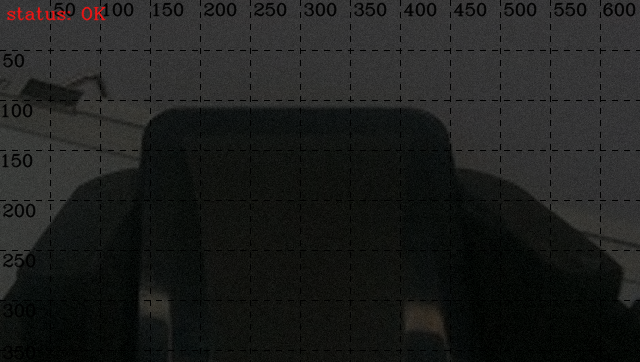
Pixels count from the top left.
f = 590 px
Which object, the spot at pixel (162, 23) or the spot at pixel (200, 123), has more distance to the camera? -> the spot at pixel (162, 23)
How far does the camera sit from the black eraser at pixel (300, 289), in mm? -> approx. 80 mm
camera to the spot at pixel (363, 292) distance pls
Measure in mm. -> approx. 81 mm
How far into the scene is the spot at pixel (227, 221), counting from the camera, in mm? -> approx. 85 mm
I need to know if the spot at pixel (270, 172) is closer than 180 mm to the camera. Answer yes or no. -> yes
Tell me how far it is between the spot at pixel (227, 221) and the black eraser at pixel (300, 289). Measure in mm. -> approx. 15 mm
